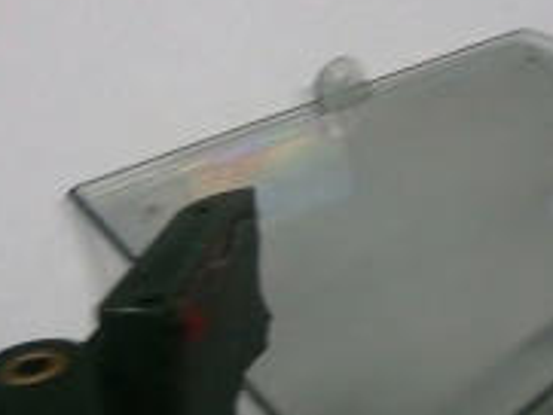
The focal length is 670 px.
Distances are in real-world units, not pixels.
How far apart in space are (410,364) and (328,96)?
0.333ft

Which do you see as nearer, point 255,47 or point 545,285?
point 545,285

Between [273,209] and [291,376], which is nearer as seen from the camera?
[291,376]

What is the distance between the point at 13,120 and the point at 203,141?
54 millimetres

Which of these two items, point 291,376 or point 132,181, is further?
point 132,181

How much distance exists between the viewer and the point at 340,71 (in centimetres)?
23.4

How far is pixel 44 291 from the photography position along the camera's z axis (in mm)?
168

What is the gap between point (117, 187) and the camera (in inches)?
7.56

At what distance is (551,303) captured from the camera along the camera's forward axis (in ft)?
0.575

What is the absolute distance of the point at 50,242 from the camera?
178 millimetres

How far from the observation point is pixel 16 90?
21.5cm

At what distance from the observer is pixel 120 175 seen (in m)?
0.195

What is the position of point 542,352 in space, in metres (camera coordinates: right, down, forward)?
(0.070, 0.038, 0.165)

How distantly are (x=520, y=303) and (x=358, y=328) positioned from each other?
0.155ft

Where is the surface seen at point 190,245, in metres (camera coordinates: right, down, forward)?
(-0.010, 0.005, 0.083)

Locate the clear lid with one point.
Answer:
(456, 233)

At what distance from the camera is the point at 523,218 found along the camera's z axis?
197mm

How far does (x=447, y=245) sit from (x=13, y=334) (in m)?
0.112
